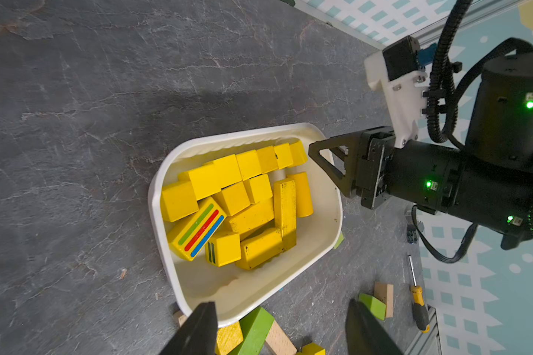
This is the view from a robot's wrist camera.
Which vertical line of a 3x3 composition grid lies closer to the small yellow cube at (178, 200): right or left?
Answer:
left
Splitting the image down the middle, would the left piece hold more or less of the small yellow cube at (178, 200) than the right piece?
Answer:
more
